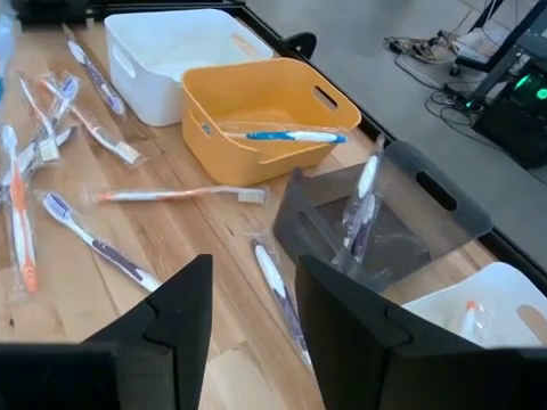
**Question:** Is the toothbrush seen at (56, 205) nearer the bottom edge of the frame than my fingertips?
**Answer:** no

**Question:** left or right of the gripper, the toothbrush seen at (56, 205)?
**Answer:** left

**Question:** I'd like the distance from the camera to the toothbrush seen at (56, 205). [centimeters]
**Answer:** about 35.9 centimeters

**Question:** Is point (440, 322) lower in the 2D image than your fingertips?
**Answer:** yes

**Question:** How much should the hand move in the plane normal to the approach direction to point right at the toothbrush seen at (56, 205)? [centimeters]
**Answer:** left by 17.1 centimeters, down by 6.9 centimeters

